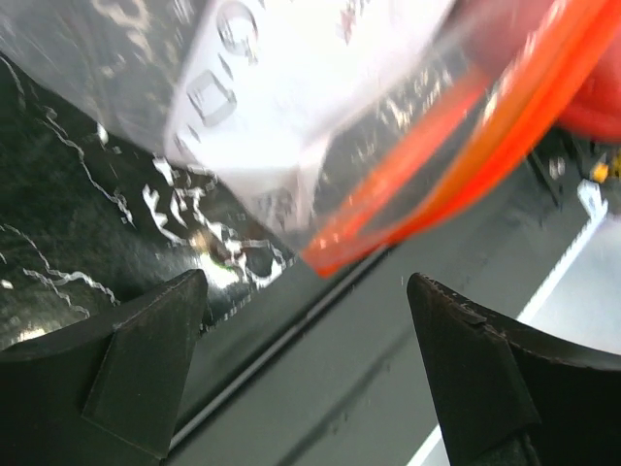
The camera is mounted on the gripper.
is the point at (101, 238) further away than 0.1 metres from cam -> yes
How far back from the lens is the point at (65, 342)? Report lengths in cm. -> 7.7 centimetres
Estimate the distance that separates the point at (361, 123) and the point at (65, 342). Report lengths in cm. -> 8.7 centimetres
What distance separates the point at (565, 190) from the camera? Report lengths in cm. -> 34.8 centimetres
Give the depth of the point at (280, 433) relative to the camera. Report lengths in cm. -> 22.3 centimetres
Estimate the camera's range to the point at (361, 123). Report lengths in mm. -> 104 millimetres
